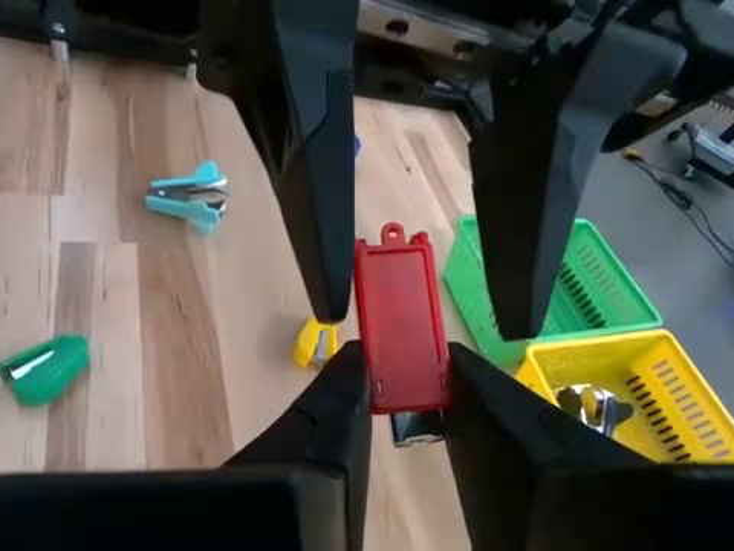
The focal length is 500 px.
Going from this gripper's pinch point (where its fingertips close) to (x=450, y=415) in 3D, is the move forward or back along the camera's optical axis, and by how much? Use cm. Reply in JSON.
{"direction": "back", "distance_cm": 1.8}

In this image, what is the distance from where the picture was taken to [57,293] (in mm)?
284

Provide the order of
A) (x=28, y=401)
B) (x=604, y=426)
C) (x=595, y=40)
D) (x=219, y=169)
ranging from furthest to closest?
(x=219, y=169)
(x=604, y=426)
(x=28, y=401)
(x=595, y=40)

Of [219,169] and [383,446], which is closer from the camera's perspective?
[383,446]

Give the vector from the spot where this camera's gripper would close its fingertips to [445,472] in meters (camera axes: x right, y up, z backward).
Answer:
(0.038, -0.102, -0.194)

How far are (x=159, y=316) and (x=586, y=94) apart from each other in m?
0.262

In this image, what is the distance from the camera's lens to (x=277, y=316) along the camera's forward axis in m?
0.331

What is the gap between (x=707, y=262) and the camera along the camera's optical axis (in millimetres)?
2552

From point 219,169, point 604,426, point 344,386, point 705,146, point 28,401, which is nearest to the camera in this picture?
point 344,386

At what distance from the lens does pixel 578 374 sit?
375 millimetres

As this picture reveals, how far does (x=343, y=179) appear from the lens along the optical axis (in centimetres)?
10.2

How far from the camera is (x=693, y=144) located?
10.732ft

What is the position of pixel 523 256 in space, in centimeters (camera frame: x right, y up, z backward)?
(3.8, 0.5, -12.0)

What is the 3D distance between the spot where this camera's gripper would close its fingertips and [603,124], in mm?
78

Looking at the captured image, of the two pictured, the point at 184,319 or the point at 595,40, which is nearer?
the point at 595,40

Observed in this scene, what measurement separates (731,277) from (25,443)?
10.135 ft

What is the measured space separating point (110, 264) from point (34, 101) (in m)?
0.166

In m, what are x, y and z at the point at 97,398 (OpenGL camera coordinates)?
(-0.142, -0.065, -0.257)

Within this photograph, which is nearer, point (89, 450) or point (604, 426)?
point (89, 450)

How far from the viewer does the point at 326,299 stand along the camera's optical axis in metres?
0.103

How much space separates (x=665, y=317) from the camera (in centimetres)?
209.7

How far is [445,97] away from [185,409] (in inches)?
18.81

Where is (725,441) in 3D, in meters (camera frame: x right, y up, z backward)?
(0.251, -0.116, -0.343)

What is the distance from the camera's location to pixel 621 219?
2521 millimetres

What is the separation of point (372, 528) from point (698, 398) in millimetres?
261

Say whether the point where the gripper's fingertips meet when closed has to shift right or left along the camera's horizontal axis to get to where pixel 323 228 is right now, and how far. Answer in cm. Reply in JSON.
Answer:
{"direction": "left", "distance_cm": 1.9}

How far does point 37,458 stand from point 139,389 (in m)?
0.055
